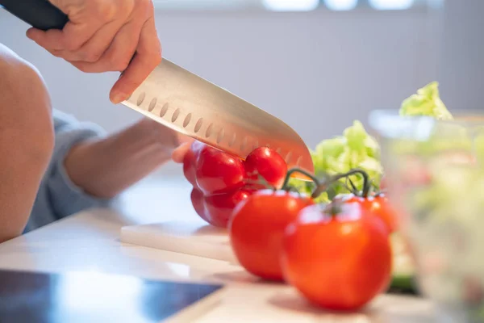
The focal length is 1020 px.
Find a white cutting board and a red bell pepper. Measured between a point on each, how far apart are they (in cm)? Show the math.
White cutting board: at (181, 238), depth ≈ 85.4 cm
Red bell pepper: at (228, 178), depth ≈ 89.4 cm
Offset across the image ≈ 6.3 cm
Depth offset = 89.4 - 85.4 = 4.0 cm
Straight-line distance = sqrt(offset across the image^2 + depth offset^2) = sqrt(6.3^2 + 4.0^2) = 7.5 cm
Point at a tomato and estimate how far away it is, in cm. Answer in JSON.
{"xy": [337, 256], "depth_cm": 65.3}
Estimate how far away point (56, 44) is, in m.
0.819
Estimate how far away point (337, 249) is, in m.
0.653
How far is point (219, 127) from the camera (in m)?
0.902
